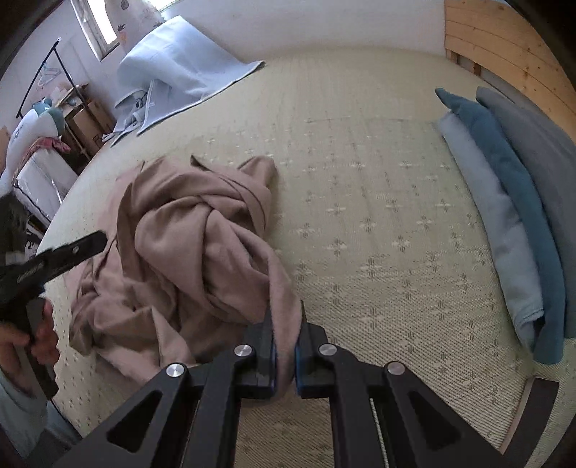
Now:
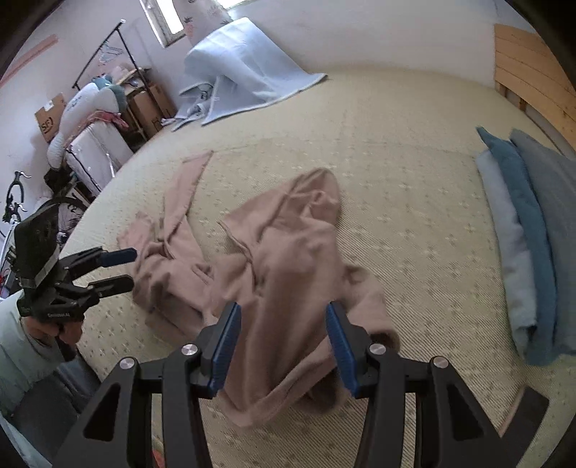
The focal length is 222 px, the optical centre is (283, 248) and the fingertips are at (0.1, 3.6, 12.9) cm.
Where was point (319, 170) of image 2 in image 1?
[251, 159]
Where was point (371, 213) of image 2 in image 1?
[318, 205]
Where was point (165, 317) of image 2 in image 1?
[109, 363]
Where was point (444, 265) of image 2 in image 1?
[420, 257]
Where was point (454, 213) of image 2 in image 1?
[422, 190]
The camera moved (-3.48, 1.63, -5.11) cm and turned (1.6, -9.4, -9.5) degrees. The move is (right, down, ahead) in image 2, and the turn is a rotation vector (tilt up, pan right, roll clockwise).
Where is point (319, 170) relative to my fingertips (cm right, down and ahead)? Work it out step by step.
Match in image 1: (251, 159)
Lens distortion: too large to triangulate
Depth by eye ≈ 32.4 cm
Right of the camera ≈ 5.6 cm
Down from the camera ≈ -12.0 cm
Offset = (right, down, depth) - fingertips = (5.6, -12.0, 32.4) - (0.1, 3.6, 12.9) = (5.5, -15.6, 19.5) cm
Is that point where the fingertips would close? no
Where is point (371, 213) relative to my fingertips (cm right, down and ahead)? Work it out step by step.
Match in image 1: (318, 205)
Lens distortion: small
Corrected for the turn = (318, 205) rotated by (-1.6, 9.4, 9.5) degrees = (363, 219)
Shift in x = 363 - 371 = -8 px, too small to triangulate
Depth by eye ≈ 27.4 cm
Right of the camera ≈ 11.6 cm
Down from the camera ≈ -4.6 cm
Offset = (right, down, depth) - fingertips = (11.6, -4.6, 27.4) - (0.1, 3.6, 12.9) = (11.5, -8.2, 14.5) cm
Is that point where the fingertips would close? no
